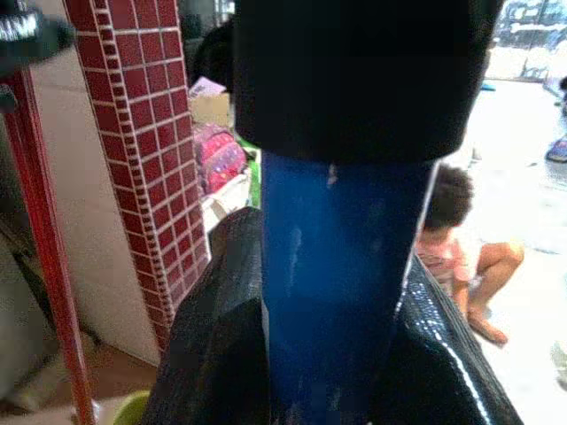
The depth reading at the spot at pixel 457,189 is 89.9 cm.
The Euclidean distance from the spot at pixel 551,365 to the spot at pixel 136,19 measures 124.6 cm.
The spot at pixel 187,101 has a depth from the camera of 71.3 cm.
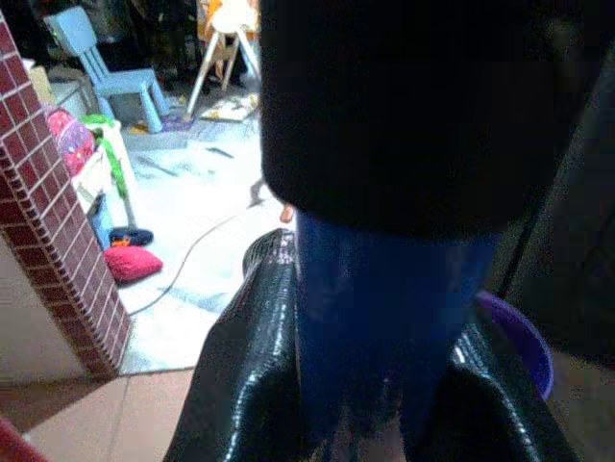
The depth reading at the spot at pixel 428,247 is 4.5 cm.
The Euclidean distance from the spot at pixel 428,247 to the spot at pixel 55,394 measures 115.5 cm.
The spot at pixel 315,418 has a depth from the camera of 5.9 cm.
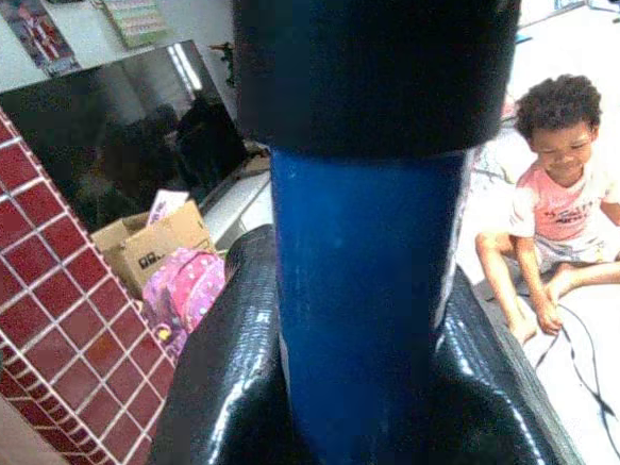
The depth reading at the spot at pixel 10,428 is 52.9 cm.
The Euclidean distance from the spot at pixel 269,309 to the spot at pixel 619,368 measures 106.0 cm.
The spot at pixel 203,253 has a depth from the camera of 93.5 cm.
